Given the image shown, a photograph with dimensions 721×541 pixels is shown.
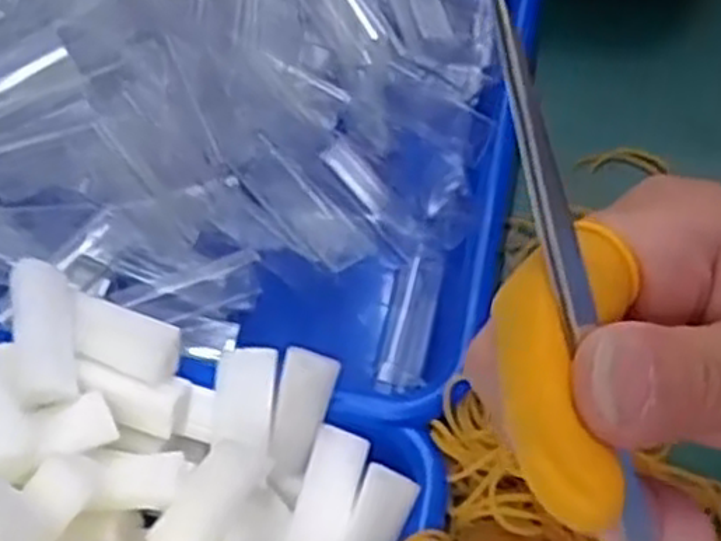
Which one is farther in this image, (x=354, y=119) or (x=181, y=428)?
(x=354, y=119)

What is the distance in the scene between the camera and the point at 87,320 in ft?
1.039

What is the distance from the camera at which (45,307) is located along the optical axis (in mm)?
311

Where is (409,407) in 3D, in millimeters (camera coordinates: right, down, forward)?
(17, 47, 324)

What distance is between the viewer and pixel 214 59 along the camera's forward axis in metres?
0.369

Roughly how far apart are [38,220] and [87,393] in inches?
3.47

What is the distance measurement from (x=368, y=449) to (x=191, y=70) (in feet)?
0.527

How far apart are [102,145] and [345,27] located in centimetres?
10.5

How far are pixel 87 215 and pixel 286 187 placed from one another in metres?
0.076

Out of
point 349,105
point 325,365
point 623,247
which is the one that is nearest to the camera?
point 623,247

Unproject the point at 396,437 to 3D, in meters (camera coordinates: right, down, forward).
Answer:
(0.012, 0.057, 0.322)

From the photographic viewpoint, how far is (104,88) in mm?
354

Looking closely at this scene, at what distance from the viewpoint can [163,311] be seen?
13.82 inches

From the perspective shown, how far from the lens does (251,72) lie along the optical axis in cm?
37.3

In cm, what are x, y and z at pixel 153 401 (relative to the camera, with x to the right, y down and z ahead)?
(-6.8, 4.3, 30.8)

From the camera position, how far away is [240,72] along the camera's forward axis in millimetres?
372

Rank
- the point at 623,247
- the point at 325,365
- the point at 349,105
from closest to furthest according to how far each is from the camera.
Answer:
the point at 623,247 → the point at 325,365 → the point at 349,105

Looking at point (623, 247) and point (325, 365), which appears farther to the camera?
point (325, 365)

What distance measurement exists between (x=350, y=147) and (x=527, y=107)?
0.719 feet

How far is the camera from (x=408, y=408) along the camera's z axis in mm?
325

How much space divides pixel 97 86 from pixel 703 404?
261mm

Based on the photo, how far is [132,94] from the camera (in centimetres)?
35.8
